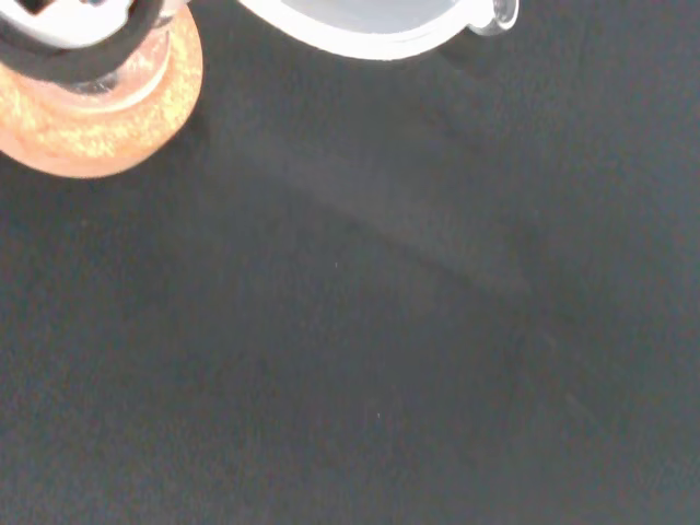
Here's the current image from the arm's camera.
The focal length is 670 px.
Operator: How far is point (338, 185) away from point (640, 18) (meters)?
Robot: 0.262 meters.
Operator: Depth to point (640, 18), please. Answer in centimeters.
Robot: 43.3 centimeters.
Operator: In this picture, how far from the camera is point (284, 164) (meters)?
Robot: 0.288 meters.
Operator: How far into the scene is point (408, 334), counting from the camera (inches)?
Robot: 12.4 inches.
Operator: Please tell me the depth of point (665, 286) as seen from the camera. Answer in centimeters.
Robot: 42.3 centimeters.
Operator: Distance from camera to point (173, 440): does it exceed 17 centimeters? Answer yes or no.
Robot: Yes.
